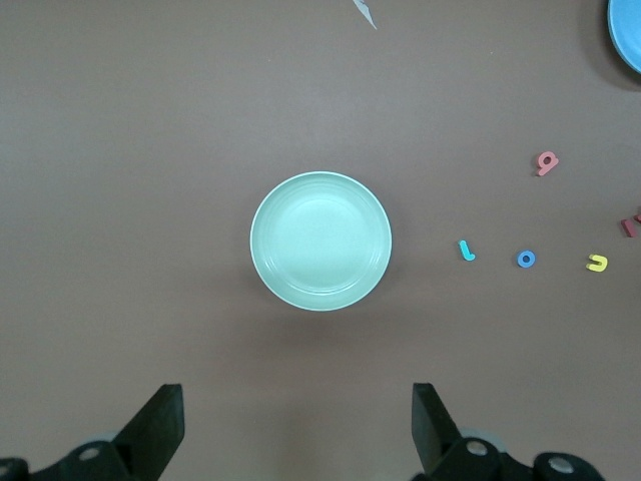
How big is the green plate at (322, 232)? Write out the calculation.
True size ≈ 19.7 cm
Opposite edges: (250, 241), (391, 241)
Size in the image = 391 - 250 = 141 px
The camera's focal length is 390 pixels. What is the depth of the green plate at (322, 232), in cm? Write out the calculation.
Depth = focal length × true size / size in the image = 390 × 19.7 / 141 = 54.5 cm
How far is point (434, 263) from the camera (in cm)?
57.2
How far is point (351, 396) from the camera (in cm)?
60.7
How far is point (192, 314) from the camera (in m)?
0.589
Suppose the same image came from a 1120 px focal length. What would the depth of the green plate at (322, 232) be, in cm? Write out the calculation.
Depth = focal length × true size / size in the image = 1120 × 19.7 / 141 = 156.5 cm
